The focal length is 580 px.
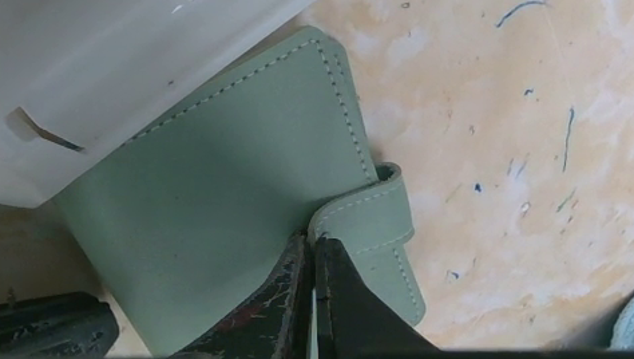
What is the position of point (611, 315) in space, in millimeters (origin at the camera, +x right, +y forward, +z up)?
(134, 258, -61)

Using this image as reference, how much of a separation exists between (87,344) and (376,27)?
0.11 meters

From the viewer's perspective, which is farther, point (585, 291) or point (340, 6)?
point (585, 291)

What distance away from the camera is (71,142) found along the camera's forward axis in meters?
0.10

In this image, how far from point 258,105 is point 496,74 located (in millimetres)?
81

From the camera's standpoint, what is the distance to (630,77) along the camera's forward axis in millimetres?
201

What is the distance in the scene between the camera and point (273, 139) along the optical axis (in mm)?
145

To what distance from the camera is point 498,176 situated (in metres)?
0.20

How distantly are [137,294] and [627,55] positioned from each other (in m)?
0.18

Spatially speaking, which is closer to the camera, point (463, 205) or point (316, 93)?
point (316, 93)

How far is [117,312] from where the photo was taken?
161 mm

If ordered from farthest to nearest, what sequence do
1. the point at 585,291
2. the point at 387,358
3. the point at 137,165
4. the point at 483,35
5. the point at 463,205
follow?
the point at 585,291
the point at 463,205
the point at 483,35
the point at 137,165
the point at 387,358

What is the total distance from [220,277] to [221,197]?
0.076ft

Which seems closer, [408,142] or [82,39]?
[82,39]

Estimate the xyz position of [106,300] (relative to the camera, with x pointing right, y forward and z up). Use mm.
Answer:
(-57, 158, -33)

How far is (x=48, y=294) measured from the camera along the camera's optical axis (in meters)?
0.15

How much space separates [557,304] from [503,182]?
75 mm

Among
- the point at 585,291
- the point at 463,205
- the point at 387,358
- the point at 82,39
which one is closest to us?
the point at 387,358

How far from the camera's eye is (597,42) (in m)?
0.19

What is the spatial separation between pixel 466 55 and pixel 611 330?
0.551ft

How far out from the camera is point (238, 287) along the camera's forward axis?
0.16m

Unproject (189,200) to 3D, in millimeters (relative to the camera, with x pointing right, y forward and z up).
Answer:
(-32, 145, -5)

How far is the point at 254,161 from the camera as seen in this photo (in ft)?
0.48
